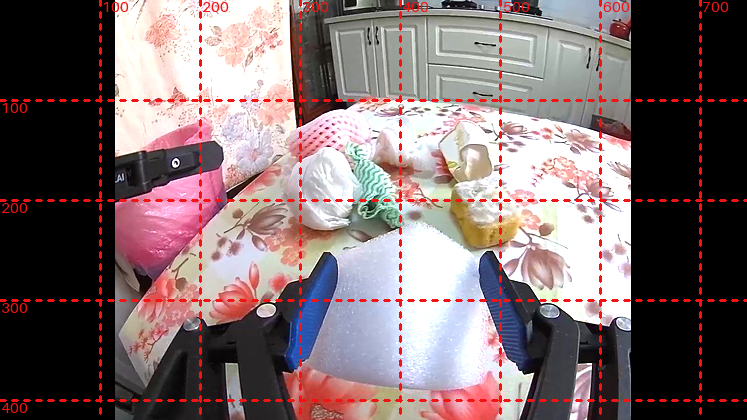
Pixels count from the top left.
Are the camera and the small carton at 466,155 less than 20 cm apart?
No

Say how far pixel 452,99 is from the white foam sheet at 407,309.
The direct distance between pixel 452,99 and the white foam sheet at 407,309 works out to 175.6 cm.

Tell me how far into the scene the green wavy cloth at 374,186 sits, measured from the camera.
The scene depth at the green wavy cloth at 374,186 is 25.8 cm.

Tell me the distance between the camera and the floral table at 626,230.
From the look of it, the floral table at 626,230 is 19.5 cm from the camera.

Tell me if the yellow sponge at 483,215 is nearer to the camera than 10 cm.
No

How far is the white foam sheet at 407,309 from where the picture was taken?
Relative to the camera, the white foam sheet at 407,309 sits at a depth of 10.3 cm.

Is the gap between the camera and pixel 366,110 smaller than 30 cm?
No

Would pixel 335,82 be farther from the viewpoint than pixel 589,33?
Yes

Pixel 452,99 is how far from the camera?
The scene depth at pixel 452,99 is 160.9 cm.

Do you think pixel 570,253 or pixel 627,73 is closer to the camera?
In the comparison between pixel 570,253 and pixel 627,73, the closer to the camera is pixel 570,253.

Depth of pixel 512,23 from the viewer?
The z-distance from the camera to pixel 512,23 is 110.1 cm.

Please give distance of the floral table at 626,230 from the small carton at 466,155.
The Euclidean distance from the floral table at 626,230 to the small carton at 466,155 measures 20.5 cm.

